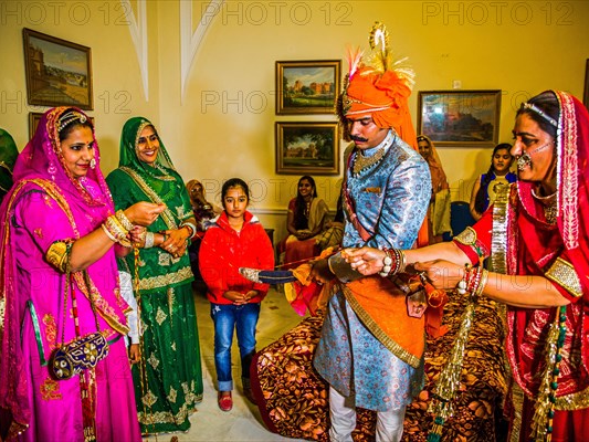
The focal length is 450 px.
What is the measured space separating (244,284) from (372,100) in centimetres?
173

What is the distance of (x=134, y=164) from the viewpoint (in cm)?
303

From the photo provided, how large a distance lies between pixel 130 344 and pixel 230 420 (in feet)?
3.14

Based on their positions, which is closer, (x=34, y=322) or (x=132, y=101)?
(x=34, y=322)

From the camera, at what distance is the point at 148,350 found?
3.00 m

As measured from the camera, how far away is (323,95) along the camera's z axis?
655 centimetres

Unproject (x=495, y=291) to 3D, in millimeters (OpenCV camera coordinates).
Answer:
(703, 245, 1562)

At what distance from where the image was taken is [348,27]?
6.37m

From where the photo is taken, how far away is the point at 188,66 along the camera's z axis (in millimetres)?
6771

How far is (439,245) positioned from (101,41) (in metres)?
4.64

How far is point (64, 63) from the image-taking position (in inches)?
175

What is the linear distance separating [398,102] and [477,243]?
717 millimetres

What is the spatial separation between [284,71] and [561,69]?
378 centimetres

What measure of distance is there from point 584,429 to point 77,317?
2049mm

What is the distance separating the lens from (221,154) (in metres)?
6.92

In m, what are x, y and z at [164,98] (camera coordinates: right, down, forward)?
(-1.91, -1.79, 6.71)

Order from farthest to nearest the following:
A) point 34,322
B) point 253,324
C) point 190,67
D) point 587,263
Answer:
point 190,67
point 253,324
point 34,322
point 587,263

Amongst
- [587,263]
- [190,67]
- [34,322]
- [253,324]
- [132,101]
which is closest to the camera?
[587,263]

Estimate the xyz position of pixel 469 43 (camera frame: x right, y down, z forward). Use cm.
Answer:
(240, -244, 615)

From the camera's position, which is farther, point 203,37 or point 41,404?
point 203,37

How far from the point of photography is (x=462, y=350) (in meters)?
1.93

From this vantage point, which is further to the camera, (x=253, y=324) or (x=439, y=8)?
(x=439, y=8)

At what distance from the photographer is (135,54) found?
583 centimetres
